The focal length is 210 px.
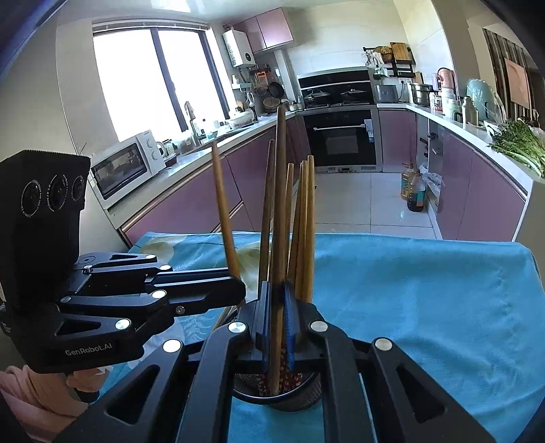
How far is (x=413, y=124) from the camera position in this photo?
1.469 m

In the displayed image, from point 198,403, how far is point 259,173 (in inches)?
58.94

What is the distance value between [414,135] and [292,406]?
7.371 ft

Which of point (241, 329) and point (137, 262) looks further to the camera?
point (137, 262)

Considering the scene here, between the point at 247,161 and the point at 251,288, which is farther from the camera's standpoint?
the point at 247,161

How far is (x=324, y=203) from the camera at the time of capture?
181.9 centimetres

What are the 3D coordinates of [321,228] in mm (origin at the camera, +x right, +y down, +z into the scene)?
(359, -56, 1567)

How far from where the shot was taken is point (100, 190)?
647 mm

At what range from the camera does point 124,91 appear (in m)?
0.947

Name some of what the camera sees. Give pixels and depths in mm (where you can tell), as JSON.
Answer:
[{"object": "microwave", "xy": [126, 167], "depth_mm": 751}, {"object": "window", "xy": [150, 78]}]

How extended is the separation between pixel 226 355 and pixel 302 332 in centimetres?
3.2

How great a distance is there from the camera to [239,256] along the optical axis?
0.348 m

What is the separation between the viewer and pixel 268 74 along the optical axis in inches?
83.55

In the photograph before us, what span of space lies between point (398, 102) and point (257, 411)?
255.0 cm

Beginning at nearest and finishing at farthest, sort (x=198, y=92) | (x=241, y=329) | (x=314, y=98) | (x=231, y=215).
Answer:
(x=241, y=329) → (x=231, y=215) → (x=198, y=92) → (x=314, y=98)

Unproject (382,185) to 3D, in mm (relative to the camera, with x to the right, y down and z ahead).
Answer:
(1063, -494, 1822)

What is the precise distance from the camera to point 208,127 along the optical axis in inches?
62.12

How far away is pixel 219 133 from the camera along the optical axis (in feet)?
5.498
